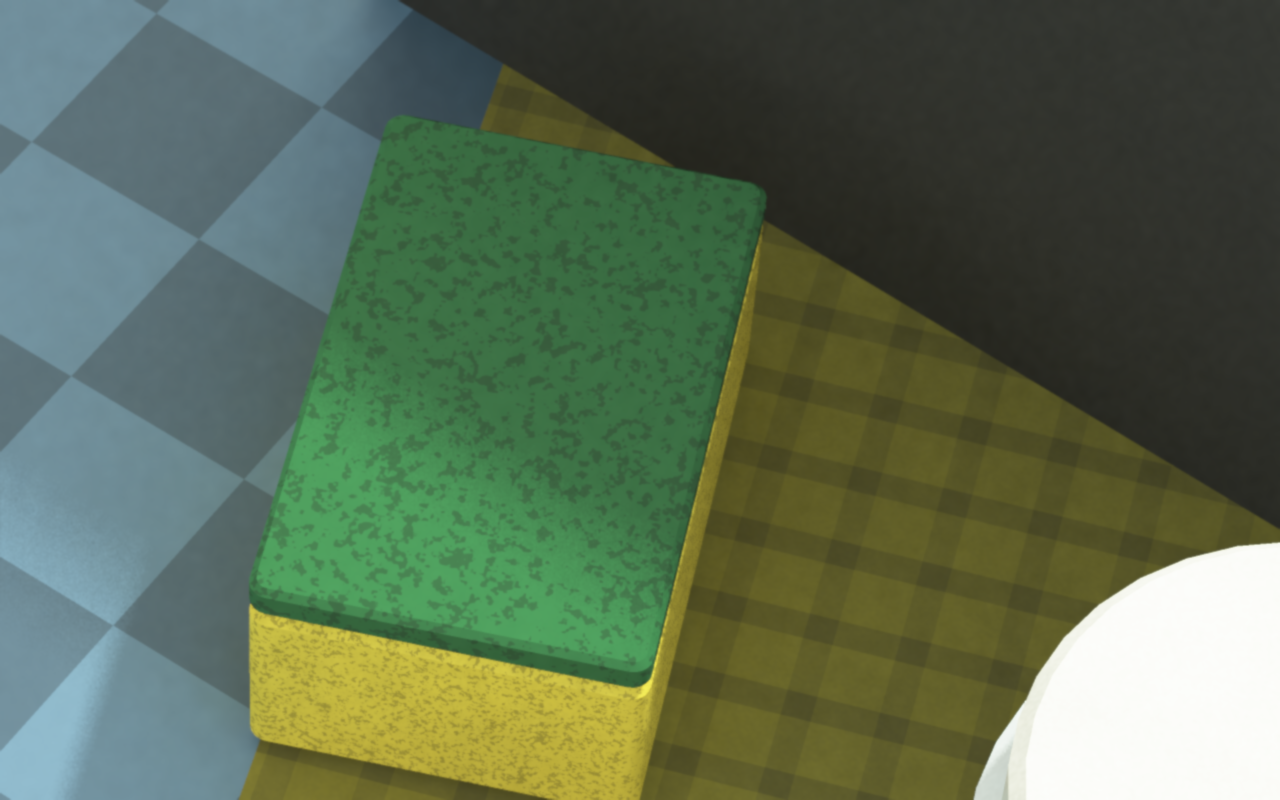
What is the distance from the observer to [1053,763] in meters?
0.681

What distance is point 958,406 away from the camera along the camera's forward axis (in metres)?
0.840

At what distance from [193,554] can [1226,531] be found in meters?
0.155

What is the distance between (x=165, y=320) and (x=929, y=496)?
12.0cm

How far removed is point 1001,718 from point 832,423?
5.7 cm

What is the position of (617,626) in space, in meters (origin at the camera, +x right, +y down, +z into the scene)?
(-0.003, 0.031, 0.765)

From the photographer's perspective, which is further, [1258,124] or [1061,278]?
[1061,278]

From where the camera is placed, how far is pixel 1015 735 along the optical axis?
68.5 cm

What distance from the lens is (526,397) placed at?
78.7 centimetres

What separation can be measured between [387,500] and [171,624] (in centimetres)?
5.1

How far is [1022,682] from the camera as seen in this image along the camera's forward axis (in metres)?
0.811

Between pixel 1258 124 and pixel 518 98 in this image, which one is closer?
pixel 1258 124

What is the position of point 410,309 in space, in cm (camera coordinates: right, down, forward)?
(-3.3, -1.3, 79.5)

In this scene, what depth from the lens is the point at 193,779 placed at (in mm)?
794

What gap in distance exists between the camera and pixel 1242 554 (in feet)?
2.298

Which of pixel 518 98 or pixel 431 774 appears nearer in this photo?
pixel 431 774

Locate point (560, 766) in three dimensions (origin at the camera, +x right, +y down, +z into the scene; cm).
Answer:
(-1.1, 5.2, 78.5)

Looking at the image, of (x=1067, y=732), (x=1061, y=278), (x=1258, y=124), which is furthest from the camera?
(x=1061, y=278)

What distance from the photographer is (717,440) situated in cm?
80.9

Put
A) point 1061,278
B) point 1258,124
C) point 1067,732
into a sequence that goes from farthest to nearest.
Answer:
point 1061,278 > point 1258,124 > point 1067,732

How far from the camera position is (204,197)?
856 millimetres

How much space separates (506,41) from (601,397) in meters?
0.101

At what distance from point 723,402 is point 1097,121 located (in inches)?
2.70
